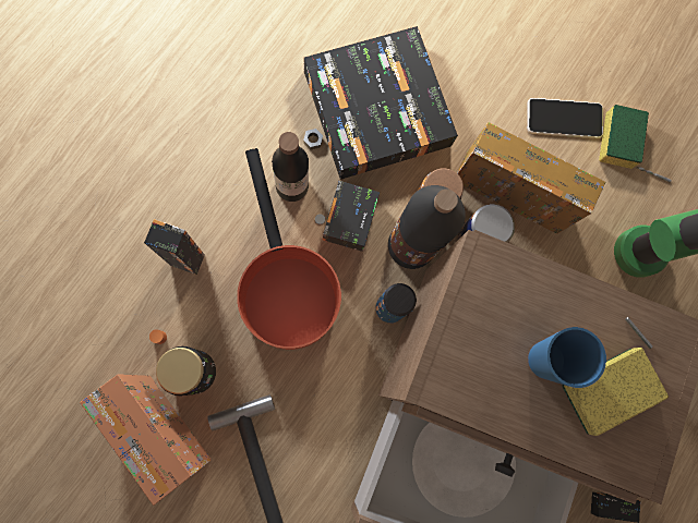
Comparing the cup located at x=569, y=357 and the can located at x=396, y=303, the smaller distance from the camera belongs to the cup.
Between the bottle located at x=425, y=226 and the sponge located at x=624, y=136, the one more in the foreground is the bottle.
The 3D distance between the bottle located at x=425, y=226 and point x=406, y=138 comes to 286 mm.
